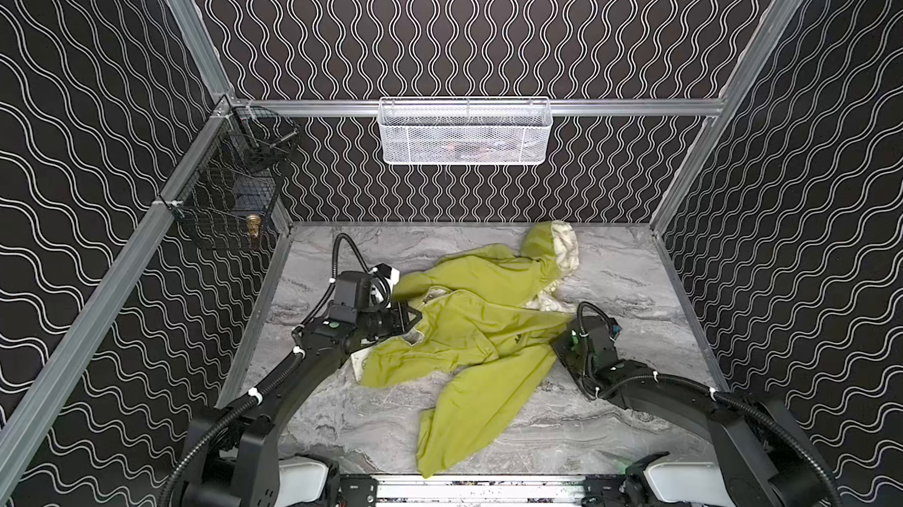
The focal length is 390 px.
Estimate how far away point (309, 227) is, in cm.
122.8
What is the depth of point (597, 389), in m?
0.67
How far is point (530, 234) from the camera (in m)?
1.17
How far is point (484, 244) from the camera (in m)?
1.15
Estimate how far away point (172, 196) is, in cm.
72.5
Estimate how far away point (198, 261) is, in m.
0.85
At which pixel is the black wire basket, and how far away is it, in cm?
(227, 190), 95.5 cm
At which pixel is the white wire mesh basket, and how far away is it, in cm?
(511, 135), 95.9 cm
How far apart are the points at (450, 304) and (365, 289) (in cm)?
29.4
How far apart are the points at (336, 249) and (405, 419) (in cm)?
41.6
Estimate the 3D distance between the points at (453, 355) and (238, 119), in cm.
76.0
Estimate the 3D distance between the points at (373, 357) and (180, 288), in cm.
42.2
